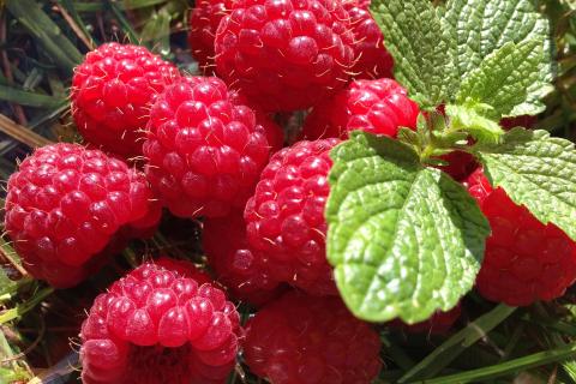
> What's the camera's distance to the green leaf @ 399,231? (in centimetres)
Approximately 13.9 centimetres.
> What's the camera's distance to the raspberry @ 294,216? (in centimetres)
Approximately 14.7 centimetres.
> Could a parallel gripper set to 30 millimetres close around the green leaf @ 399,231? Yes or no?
Yes
